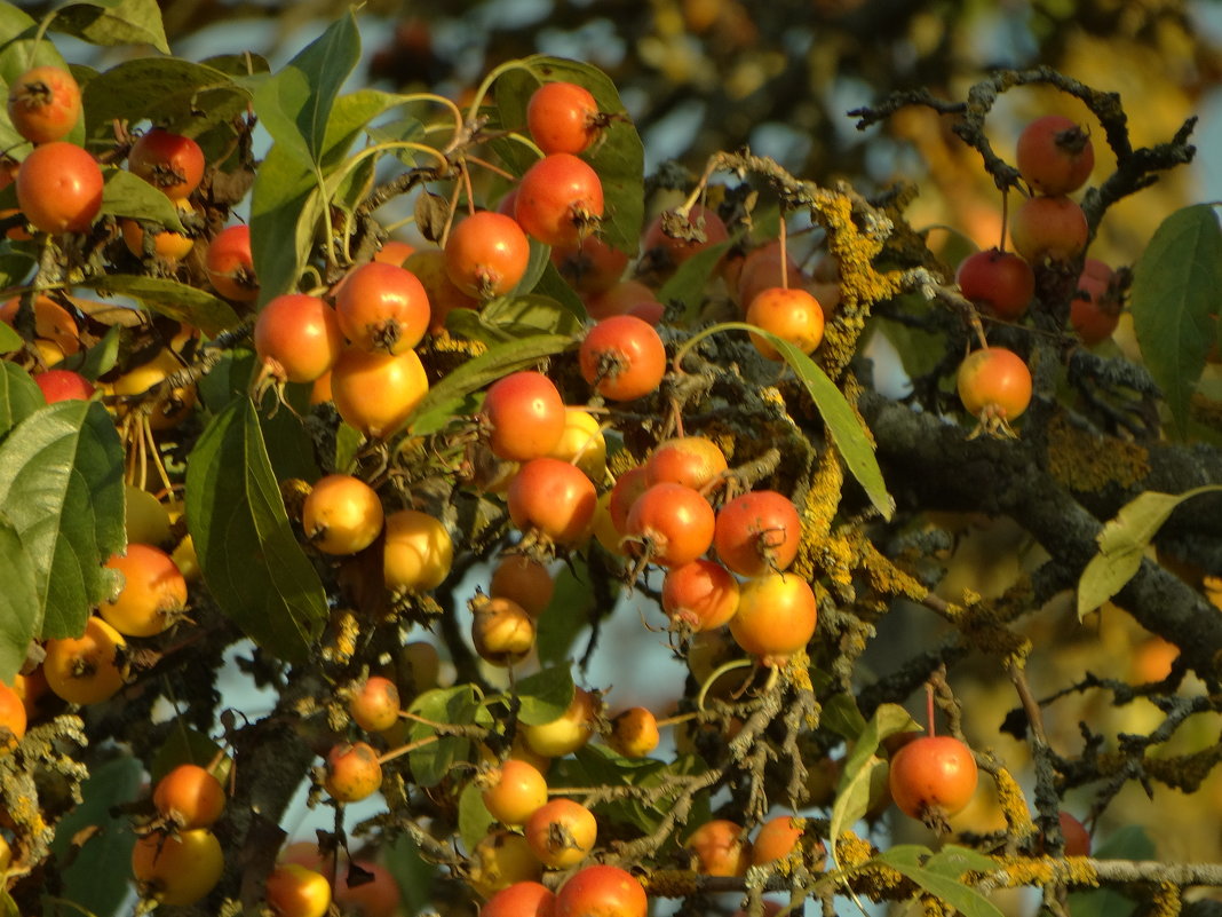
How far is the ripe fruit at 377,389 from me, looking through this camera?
Measured from the camera, the ripe fruit at 377,389 is 0.547 meters away.
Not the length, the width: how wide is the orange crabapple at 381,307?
Width-wise, the orange crabapple at 381,307 comes in at 0.022 meters.
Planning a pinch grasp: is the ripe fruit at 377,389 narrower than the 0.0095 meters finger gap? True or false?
false
